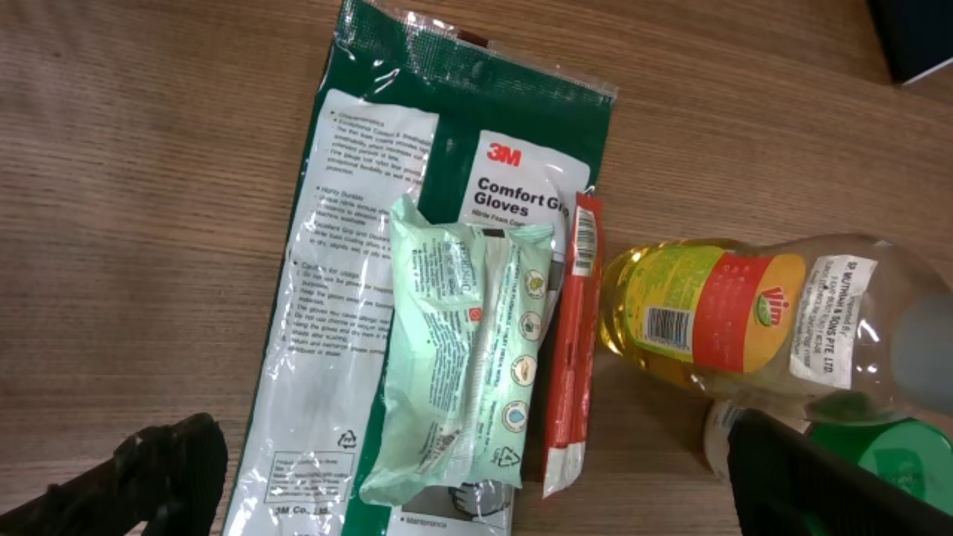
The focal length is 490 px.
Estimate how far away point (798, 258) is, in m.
0.160
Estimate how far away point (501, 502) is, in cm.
22.5
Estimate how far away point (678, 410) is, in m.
0.268
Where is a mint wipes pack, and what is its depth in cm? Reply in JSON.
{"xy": [471, 268], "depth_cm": 19.5}
